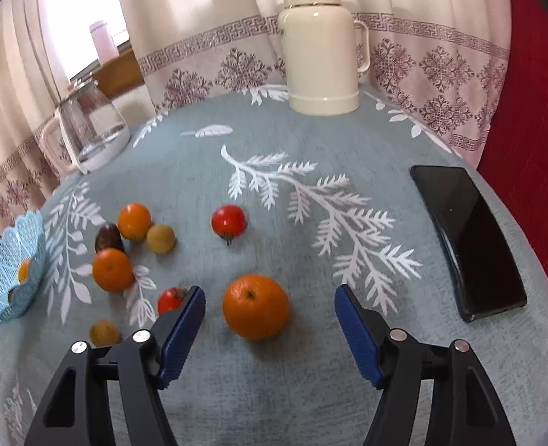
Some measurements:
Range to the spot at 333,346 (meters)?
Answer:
0.125 meters
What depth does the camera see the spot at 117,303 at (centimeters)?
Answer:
16.8 centimeters
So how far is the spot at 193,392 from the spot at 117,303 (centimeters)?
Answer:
11.1 centimeters
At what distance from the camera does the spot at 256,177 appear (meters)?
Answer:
0.244 meters
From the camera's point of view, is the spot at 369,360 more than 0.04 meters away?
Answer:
Yes
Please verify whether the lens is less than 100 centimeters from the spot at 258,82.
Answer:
Yes
